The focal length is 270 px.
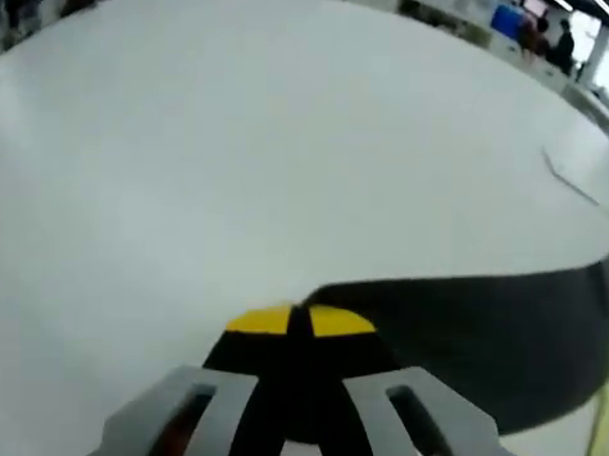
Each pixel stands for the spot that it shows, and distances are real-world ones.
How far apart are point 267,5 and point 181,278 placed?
2.056 ft

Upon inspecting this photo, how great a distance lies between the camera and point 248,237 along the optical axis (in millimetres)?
147

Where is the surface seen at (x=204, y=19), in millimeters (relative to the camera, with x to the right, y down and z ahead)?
(-190, -385, 375)

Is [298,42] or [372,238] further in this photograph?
[298,42]

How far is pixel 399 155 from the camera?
202 mm

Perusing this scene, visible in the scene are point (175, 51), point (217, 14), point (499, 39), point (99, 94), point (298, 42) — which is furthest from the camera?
point (499, 39)

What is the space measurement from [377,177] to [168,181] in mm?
143

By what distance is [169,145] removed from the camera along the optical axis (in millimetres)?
179

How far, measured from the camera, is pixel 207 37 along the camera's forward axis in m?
0.31

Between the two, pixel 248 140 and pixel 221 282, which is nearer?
pixel 221 282

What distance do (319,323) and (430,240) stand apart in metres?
0.10

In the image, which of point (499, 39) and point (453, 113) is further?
point (499, 39)

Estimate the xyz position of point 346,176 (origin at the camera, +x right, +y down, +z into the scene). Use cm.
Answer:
(2.9, -3.5, 18.2)

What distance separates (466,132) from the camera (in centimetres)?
24.2

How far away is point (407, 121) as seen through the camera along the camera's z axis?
23.3cm

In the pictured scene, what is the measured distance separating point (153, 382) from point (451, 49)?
0.73 metres

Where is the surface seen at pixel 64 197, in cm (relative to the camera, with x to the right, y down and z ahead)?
(-17.3, -1.4, 14.0)

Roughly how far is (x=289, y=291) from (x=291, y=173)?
8.0cm

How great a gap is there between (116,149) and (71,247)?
0.09 metres

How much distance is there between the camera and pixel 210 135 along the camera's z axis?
189 millimetres

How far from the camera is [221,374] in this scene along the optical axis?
6.8cm

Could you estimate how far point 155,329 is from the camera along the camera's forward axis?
11.2 centimetres

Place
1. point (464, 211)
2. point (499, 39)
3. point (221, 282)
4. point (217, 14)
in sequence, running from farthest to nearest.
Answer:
point (499, 39) > point (217, 14) > point (464, 211) > point (221, 282)
